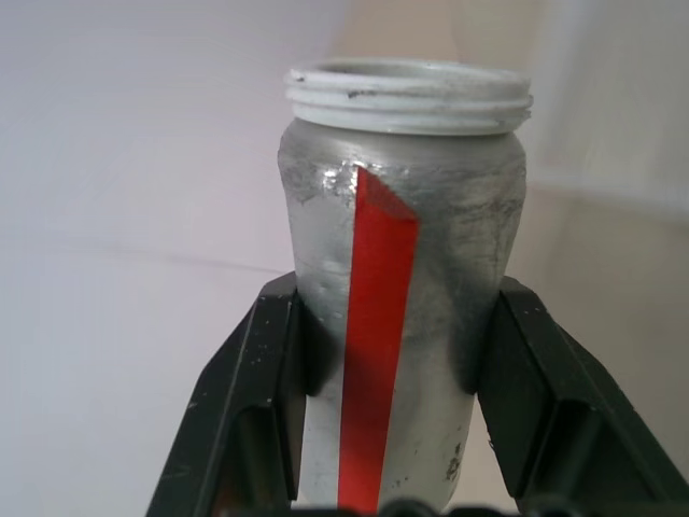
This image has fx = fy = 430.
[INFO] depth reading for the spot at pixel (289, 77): 6.8 centimeters
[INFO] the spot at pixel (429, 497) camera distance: 9.3 centimeters
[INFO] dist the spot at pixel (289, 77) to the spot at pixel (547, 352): 6.0 centimeters
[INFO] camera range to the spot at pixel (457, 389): 8.0 centimeters
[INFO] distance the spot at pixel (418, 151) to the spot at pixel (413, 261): 1.6 centimeters
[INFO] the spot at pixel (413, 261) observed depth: 6.3 centimeters
